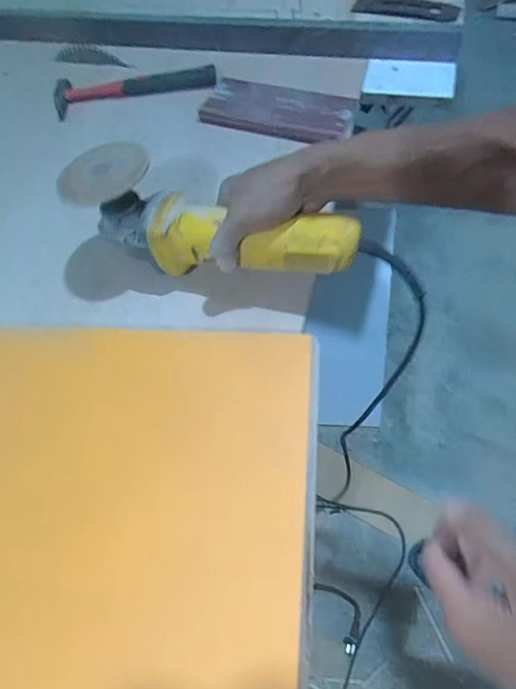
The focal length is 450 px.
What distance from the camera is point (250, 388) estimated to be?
0.450 meters

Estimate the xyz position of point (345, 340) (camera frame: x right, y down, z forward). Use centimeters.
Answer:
(21.2, -1.0, 108.0)

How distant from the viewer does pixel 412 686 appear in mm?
936

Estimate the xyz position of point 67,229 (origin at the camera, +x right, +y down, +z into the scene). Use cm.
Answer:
(-22.0, -13.3, 51.8)

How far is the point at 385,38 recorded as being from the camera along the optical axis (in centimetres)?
62.2

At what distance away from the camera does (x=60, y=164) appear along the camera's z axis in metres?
0.593

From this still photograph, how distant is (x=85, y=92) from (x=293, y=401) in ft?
1.849

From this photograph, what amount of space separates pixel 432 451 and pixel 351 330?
1.310 ft

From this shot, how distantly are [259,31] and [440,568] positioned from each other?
71.3cm

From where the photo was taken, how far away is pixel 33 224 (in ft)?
1.779

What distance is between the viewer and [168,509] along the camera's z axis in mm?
451

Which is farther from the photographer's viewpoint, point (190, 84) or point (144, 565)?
point (190, 84)

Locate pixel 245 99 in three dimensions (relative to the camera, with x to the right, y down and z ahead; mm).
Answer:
(-17, -330, 602)

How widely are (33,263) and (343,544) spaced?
0.914 meters

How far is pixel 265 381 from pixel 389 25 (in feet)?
1.812

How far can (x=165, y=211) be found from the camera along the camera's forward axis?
43.1 centimetres

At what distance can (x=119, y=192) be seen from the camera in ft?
1.316

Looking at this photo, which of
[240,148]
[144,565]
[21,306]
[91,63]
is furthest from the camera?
[91,63]

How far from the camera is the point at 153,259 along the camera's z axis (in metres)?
0.454

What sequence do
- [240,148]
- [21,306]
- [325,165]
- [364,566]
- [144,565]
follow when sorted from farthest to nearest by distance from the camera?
[364,566] → [240,148] → [21,306] → [144,565] → [325,165]

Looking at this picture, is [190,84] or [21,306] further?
[190,84]

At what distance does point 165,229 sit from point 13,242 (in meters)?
0.223

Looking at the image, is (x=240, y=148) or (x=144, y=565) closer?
(x=144, y=565)
